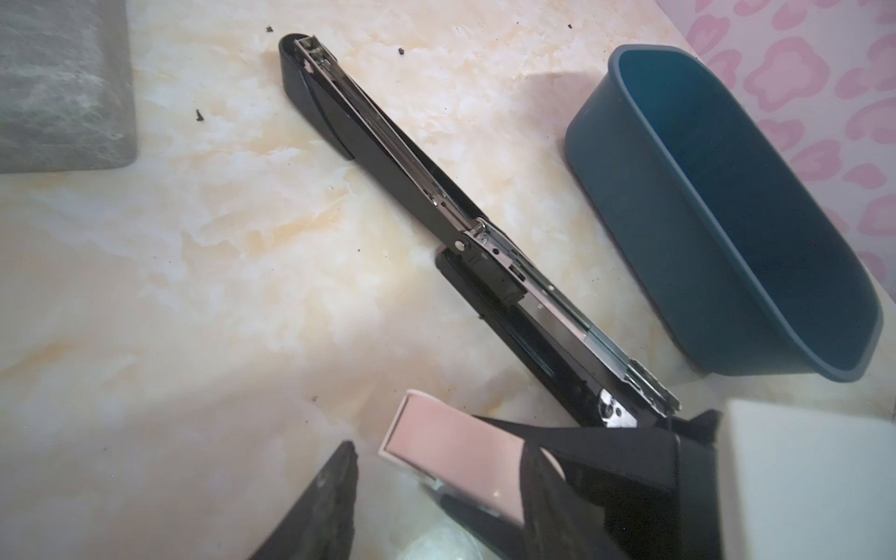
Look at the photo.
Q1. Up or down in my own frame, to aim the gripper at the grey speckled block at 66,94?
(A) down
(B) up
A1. B

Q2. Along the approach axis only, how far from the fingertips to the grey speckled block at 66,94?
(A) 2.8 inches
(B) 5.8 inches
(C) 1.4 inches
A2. A

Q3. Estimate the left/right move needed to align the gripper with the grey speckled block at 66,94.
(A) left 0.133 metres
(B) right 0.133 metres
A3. A

